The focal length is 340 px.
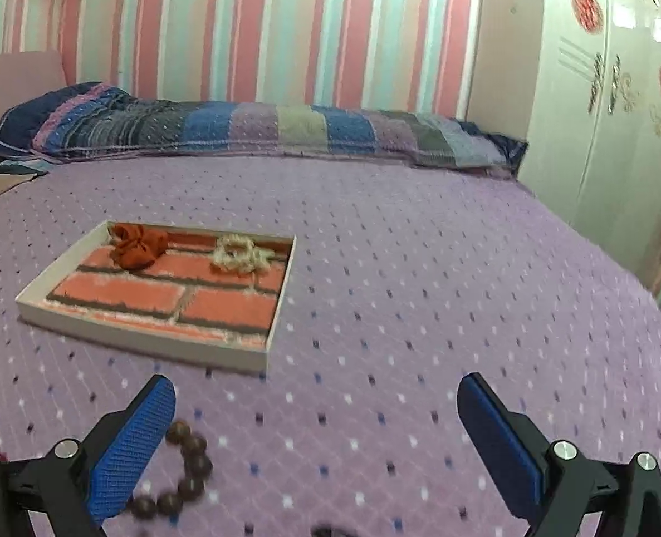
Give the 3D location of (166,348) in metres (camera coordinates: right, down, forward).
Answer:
(-0.158, 0.077, 0.300)

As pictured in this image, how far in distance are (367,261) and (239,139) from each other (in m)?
0.745

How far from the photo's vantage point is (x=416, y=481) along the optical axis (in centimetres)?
22.7

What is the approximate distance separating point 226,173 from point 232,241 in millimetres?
461

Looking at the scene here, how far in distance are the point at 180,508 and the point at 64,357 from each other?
0.215 meters

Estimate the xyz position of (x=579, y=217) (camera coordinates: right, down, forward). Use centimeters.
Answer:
(121.2, -25.9, 134.1)

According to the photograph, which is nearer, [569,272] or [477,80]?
[569,272]

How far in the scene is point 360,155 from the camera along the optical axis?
3.673 feet

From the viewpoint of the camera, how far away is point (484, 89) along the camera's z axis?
1.449 meters

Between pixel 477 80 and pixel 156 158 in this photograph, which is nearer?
pixel 156 158

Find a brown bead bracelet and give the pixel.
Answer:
(190,478)

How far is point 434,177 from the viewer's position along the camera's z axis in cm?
108.8

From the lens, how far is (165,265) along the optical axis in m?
0.451

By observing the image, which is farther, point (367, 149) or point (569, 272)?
point (367, 149)

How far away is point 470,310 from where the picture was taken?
0.445 metres

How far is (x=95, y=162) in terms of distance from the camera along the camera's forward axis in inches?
37.53

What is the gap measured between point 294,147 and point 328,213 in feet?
1.652

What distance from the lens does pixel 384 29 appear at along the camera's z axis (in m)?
1.420
